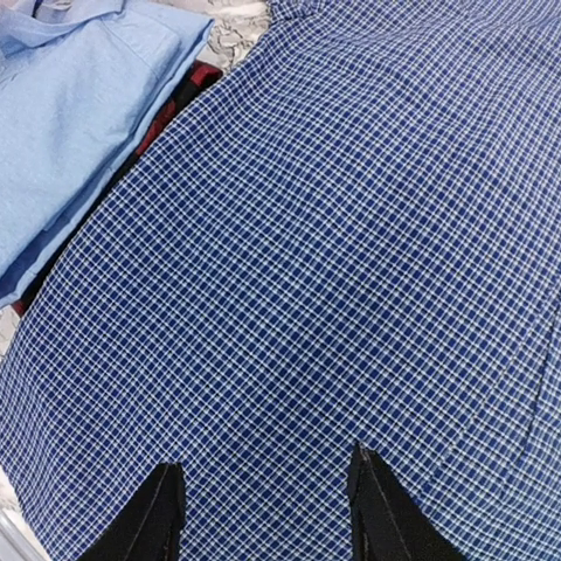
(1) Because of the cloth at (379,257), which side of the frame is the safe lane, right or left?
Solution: left
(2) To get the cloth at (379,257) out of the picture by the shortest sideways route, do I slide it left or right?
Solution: right
